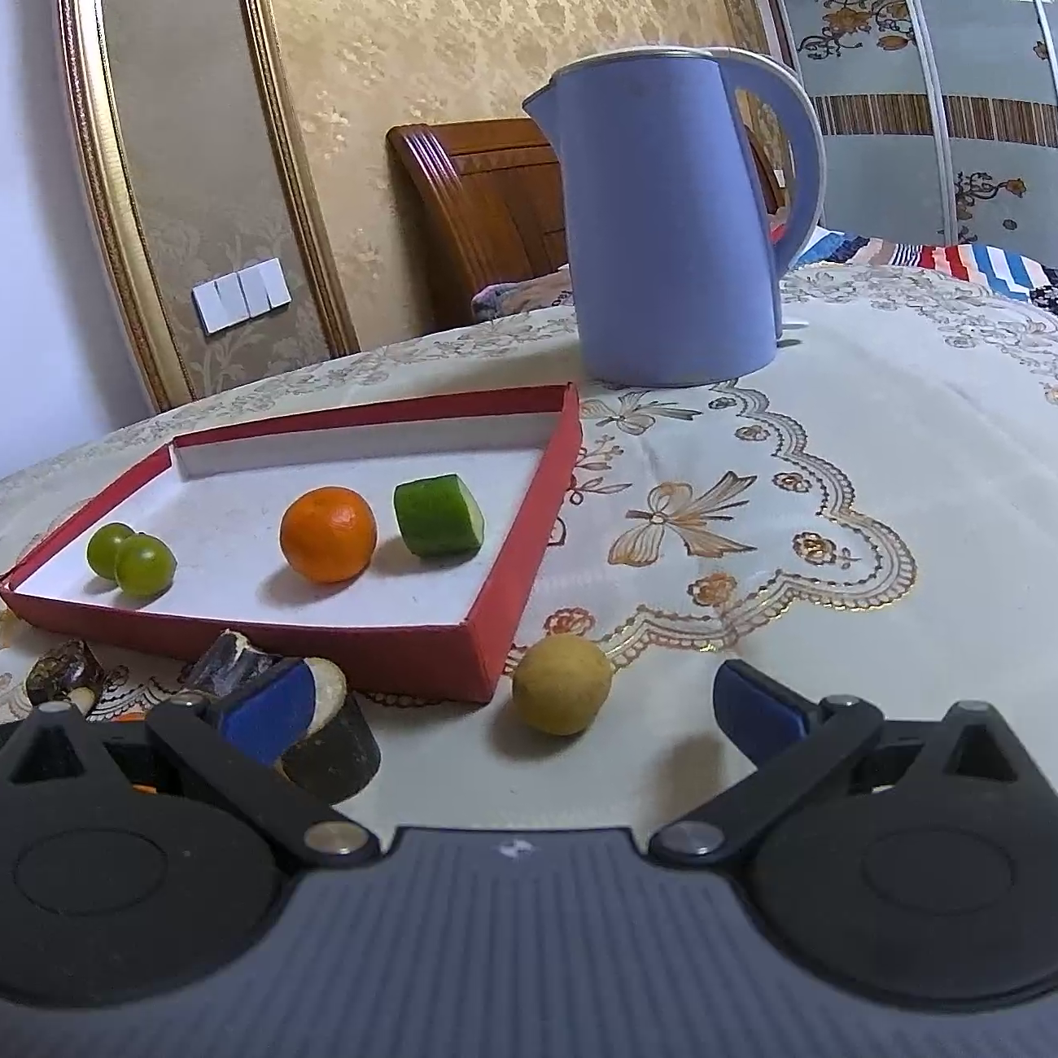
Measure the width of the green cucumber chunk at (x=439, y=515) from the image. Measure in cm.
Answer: 3.5 cm.
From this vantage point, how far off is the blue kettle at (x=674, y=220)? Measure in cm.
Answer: 34.2 cm.
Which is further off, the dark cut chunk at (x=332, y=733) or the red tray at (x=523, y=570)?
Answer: The red tray.
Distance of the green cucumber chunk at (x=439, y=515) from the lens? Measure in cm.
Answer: 24.6 cm.
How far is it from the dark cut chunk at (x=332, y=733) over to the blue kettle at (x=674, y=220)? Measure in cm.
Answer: 34.5 cm.
